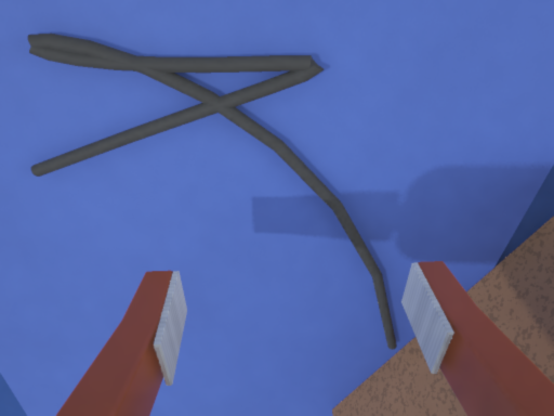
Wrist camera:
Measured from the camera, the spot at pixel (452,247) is 0.171m away.
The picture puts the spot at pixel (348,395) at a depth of 0.244m.
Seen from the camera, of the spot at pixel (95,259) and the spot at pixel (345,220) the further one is the spot at pixel (95,259).
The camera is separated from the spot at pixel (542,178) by 0.148m.
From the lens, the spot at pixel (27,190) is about 0.160m away.
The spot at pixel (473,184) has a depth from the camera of 0.151m.
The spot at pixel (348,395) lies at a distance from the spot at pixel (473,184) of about 0.167m.
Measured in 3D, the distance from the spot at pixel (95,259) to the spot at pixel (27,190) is 0.044m.
